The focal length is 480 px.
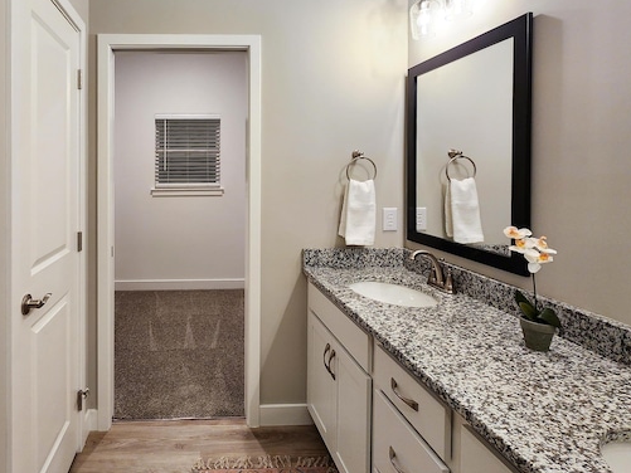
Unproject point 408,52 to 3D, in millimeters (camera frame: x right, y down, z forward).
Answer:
(487, -972, 2524)

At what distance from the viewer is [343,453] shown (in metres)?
1.88

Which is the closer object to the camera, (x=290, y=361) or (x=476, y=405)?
(x=476, y=405)

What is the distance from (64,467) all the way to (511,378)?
1.87 metres

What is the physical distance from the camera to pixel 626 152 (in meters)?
1.28

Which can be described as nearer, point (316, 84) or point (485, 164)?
point (485, 164)

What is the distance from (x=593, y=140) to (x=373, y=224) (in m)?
1.23

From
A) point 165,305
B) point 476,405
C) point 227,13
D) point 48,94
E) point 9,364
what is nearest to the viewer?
point 476,405

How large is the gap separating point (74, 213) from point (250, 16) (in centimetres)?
131

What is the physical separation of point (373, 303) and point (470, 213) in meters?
0.58

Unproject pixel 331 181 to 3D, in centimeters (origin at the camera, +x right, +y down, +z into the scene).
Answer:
(8, -29, 253)

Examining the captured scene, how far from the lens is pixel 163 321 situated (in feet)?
14.2

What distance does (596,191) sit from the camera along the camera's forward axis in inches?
54.6

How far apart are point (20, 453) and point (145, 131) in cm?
430

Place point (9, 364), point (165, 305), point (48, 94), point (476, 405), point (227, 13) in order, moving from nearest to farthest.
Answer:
1. point (476, 405)
2. point (9, 364)
3. point (48, 94)
4. point (227, 13)
5. point (165, 305)

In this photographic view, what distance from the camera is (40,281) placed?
1.66 m

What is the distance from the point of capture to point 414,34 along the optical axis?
7.41ft

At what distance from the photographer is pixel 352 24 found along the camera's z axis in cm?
248

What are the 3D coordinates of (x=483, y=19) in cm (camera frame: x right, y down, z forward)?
(65, -85, 189)

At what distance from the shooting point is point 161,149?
5271 millimetres

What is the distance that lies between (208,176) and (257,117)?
10.3 ft

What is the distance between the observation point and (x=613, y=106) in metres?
1.32

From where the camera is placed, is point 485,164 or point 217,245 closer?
point 485,164
